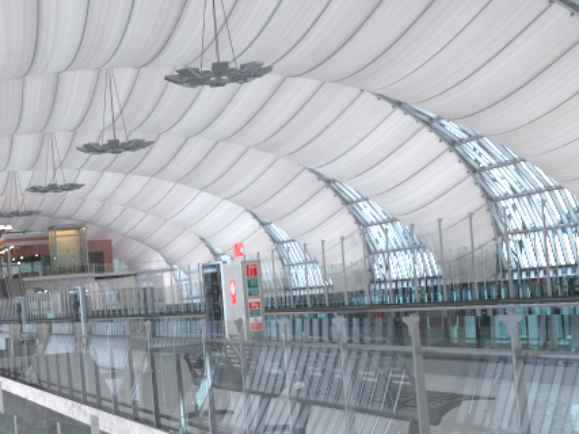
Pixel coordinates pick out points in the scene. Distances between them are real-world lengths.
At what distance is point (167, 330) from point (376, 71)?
1783 inches

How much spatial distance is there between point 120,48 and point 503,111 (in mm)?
18136

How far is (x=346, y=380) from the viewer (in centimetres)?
721

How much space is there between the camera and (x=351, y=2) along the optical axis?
164 ft

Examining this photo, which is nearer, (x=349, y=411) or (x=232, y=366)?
(x=349, y=411)

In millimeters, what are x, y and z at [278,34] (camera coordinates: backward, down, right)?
(-51586, -7672, -513)

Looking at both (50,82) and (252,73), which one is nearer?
(252,73)

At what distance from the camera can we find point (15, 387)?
71.3 ft

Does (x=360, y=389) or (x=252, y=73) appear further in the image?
(x=252, y=73)

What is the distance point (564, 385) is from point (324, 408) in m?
2.67

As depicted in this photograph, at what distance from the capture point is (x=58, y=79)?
6372 centimetres

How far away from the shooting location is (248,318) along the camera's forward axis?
19.8 metres

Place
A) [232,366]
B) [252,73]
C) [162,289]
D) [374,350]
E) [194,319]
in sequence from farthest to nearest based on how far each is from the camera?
[252,73] → [162,289] → [194,319] → [232,366] → [374,350]

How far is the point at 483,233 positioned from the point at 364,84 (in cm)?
4025

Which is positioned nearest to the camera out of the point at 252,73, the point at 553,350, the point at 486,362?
the point at 553,350

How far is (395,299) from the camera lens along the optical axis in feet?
68.8

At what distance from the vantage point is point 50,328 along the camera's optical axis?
17387mm

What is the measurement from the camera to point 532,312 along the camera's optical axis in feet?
46.4

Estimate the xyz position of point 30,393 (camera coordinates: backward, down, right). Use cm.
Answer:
(-1995, 300, -438)

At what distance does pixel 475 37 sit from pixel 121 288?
20429 millimetres

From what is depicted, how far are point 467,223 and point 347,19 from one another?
33521mm

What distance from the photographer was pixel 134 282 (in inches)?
1539

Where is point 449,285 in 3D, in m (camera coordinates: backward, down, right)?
(-19.16, 1.08, 2.47)
